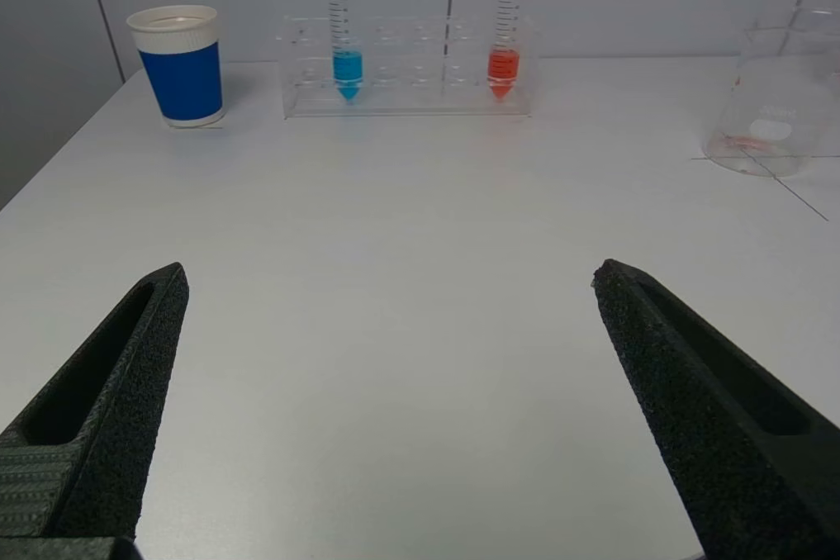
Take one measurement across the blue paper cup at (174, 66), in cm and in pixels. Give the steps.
Real size ≈ 6.5 cm
Endpoints: (146, 69), (219, 63)
Apparent size = √((219 − 146)² + (69 − 63)²) = 73 px
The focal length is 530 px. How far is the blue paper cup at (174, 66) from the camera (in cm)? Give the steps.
Depth = focal length × real size / apparent size = 530 × 6.5 / 73 = 47.2 cm
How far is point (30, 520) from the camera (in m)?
0.06
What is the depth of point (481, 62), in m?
0.52
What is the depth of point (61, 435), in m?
0.08
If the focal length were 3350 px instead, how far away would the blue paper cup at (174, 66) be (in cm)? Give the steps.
Depth = focal length × real size / apparent size = 3350 × 6.5 / 73 = 298.3 cm
